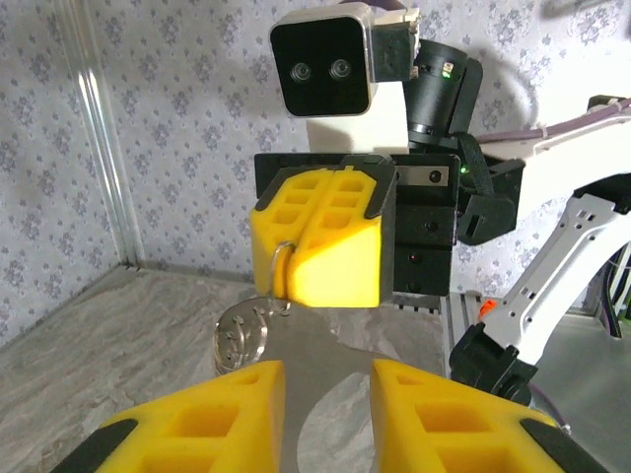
camera to the spot at pixel (x=239, y=132) distance pls
0.76 m
Is the camera closer to the spot at pixel (x=572, y=187) than to the spot at pixel (x=615, y=71)? (Y/N)
Y
For this image, is the camera closer to the spot at pixel (x=145, y=261) or not, when compared with the spot at pixel (x=380, y=428)? (Y/N)
N
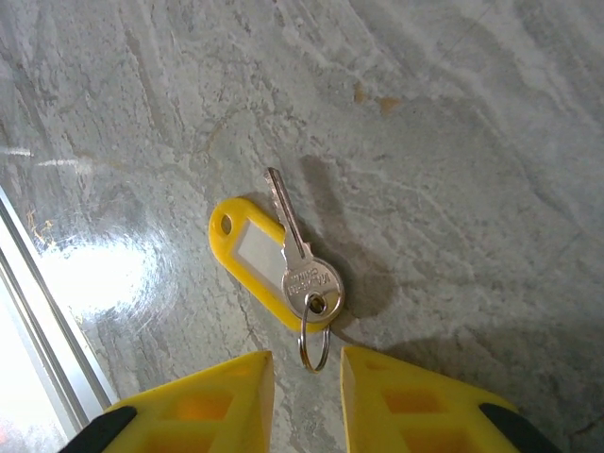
camera to the yellow tag at (x=247, y=258) distance pls
0.11 m
For this image, is the camera closer to the spot at pixel (x=67, y=289) or not, when compared with the spot at pixel (x=316, y=241)? (Y/N)
N
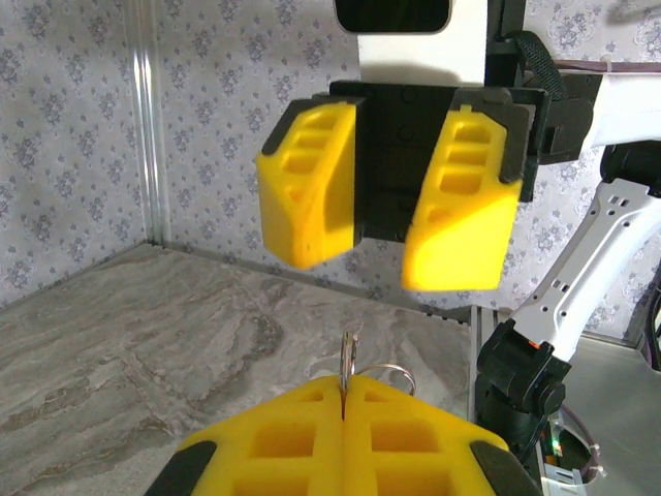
camera to the spot at pixel (x=323, y=296) distance pls
0.77 m
For this image, is the camera closer to the spot at pixel (x=44, y=295) or not, when compared with the spot at pixel (x=309, y=219)? (Y/N)
N
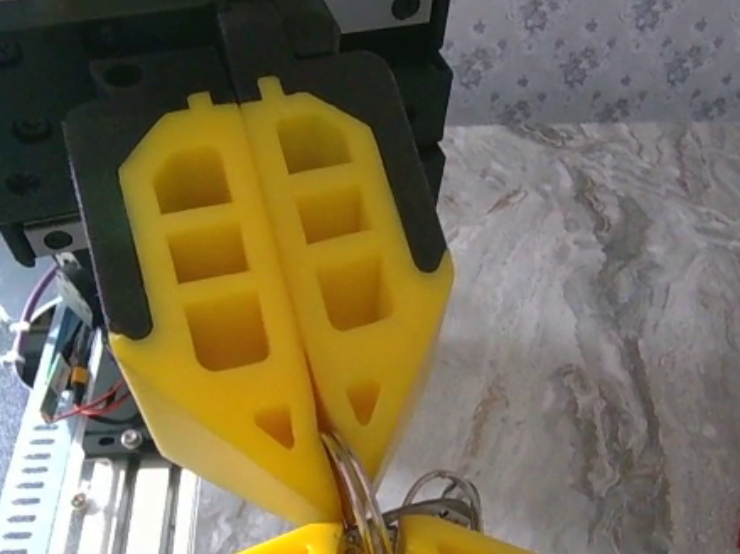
camera to the spot at pixel (x=626, y=172) distance pls
0.65 m
For this image, is the camera closer to the spot at pixel (x=5, y=490) or not, when compared with the spot at pixel (x=447, y=332)? (Y/N)
Y
